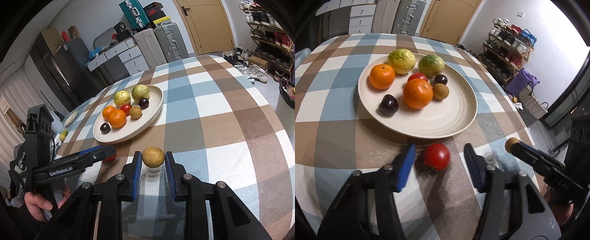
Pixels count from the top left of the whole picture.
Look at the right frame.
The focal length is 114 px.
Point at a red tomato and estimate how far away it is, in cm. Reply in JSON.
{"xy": [437, 157], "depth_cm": 11.3}
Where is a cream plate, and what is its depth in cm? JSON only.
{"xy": [442, 121], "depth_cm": 17.3}
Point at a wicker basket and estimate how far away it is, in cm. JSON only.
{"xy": [532, 101], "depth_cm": 77.4}
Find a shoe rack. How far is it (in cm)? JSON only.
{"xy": [506, 50], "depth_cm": 121.7}
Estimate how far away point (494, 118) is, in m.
0.241
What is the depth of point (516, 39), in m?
1.000
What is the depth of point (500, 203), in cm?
4.2
